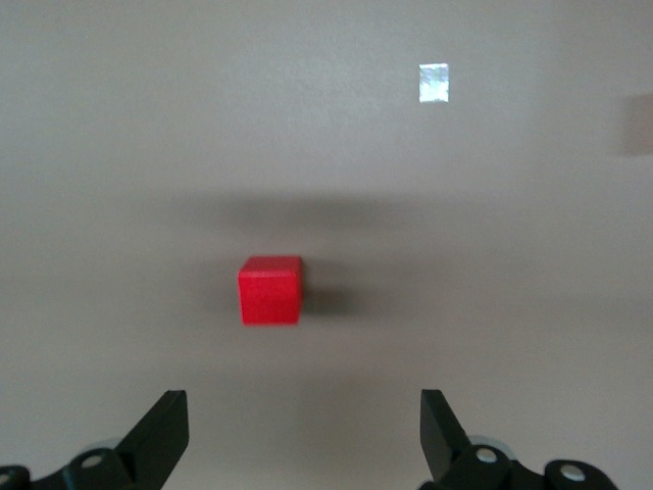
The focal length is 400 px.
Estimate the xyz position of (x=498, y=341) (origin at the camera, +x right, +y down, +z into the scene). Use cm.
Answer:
(16.5, 9.0, 38.4)

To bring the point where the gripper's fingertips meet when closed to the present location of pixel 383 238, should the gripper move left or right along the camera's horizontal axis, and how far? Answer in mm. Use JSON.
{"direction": "right", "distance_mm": 59}

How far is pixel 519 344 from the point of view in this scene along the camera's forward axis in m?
0.385

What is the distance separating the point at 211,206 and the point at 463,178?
22.5cm

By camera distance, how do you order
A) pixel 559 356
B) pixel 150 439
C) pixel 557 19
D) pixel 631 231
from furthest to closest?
pixel 559 356 > pixel 631 231 > pixel 557 19 > pixel 150 439

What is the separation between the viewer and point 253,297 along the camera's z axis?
323 millimetres

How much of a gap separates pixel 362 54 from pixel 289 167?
0.362 feet

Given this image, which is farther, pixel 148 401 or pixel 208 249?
pixel 148 401

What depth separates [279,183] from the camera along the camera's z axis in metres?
0.349

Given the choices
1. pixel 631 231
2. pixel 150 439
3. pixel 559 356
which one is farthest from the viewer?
pixel 559 356

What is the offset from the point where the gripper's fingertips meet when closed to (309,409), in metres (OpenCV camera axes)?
(-0.010, 0.103, 0.243)

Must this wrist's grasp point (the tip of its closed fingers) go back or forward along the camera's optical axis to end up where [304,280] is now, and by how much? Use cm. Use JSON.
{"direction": "forward", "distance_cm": 20.7}

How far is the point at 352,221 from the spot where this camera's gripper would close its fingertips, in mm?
214

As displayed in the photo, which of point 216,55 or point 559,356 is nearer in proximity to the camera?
point 216,55

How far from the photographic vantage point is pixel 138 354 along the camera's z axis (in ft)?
1.291

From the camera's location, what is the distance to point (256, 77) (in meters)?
0.326

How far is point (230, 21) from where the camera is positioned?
31.6cm

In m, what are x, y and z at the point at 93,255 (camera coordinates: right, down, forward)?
(-0.221, 0.006, 0.368)

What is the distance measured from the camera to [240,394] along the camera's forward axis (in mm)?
403

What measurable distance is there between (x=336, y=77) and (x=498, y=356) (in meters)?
0.303

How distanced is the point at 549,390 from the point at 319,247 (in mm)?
275

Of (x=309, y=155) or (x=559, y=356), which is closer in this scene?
(x=309, y=155)

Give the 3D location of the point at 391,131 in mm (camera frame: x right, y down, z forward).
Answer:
(52, -101, 336)

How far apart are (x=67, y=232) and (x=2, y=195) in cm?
6.3

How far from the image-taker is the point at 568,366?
1.281ft

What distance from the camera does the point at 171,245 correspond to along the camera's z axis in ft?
1.195

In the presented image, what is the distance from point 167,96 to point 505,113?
28.5cm
